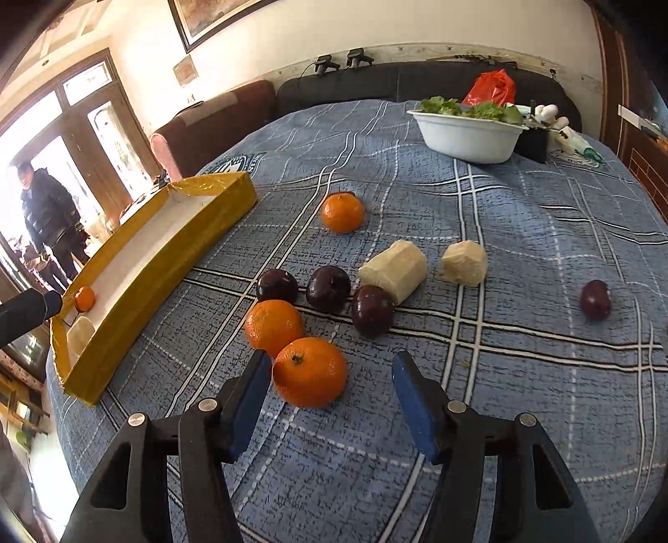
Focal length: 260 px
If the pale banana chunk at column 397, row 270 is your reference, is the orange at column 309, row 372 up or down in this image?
down
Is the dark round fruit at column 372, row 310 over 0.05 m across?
no
